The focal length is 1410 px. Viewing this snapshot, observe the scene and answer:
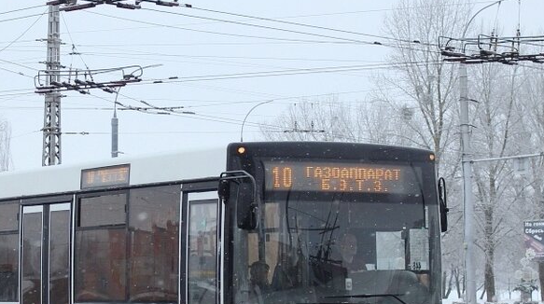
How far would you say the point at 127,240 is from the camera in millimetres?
15795

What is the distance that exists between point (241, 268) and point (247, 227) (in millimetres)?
463

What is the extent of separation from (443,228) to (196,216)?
2.61 metres

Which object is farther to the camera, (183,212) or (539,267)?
(539,267)

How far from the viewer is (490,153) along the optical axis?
66.9m

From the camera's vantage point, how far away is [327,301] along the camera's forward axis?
45.7ft

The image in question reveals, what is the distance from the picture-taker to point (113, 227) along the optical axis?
52.9 feet

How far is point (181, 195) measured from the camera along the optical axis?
14904 millimetres

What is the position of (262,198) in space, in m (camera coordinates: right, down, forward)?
(-0.09, 0.46, 14.04)

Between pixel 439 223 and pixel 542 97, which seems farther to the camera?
pixel 542 97

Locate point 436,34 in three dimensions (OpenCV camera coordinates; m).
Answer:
(7.14, -5.10, 62.01)

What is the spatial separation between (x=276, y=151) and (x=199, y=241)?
1243mm

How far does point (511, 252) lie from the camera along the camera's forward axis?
6864 cm

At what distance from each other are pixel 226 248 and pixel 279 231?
1.81 feet

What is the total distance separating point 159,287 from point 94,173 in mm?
2230

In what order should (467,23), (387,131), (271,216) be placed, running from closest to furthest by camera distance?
(271,216) < (467,23) < (387,131)

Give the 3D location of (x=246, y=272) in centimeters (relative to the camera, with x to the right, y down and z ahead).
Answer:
(-25, 119, 1386)

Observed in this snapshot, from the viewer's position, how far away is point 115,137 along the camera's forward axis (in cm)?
4375

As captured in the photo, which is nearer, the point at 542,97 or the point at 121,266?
the point at 121,266

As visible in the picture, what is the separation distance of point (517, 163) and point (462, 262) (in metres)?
22.5

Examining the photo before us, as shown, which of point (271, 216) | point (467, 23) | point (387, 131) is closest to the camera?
point (271, 216)

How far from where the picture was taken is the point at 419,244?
1453cm

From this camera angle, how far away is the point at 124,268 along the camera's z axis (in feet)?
51.5
